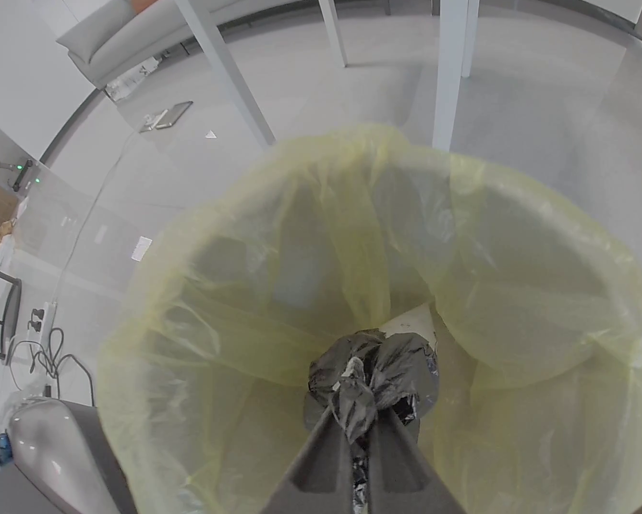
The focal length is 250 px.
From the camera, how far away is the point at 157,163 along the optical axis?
67.6 cm

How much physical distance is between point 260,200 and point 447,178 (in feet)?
0.276

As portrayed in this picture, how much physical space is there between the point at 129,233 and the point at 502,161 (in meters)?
0.845

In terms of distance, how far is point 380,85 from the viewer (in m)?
0.515

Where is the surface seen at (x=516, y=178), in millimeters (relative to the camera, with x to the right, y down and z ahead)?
(76, -32, 78)

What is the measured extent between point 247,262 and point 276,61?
940 millimetres

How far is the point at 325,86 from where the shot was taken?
57.5 centimetres

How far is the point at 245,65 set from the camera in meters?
0.826

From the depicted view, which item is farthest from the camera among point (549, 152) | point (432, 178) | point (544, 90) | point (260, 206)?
point (544, 90)

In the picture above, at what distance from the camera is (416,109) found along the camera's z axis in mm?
446

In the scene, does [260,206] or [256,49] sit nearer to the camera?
[260,206]

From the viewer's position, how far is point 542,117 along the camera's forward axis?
0.353 metres

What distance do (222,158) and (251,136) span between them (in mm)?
87

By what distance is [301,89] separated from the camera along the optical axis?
601 mm

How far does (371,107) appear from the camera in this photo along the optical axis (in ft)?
1.589

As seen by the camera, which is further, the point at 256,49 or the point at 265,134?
the point at 256,49

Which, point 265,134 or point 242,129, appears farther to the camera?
point 242,129

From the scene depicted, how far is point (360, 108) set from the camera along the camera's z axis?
49.4 centimetres

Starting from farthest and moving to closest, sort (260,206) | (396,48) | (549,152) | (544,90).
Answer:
(396,48), (544,90), (549,152), (260,206)

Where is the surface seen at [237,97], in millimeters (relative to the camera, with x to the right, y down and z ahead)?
(-149, -273, 383)

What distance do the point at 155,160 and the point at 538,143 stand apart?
988 millimetres

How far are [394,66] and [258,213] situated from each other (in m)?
0.676

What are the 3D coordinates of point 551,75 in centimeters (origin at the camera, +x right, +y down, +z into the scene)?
(58.9, -50.1, 39.8)
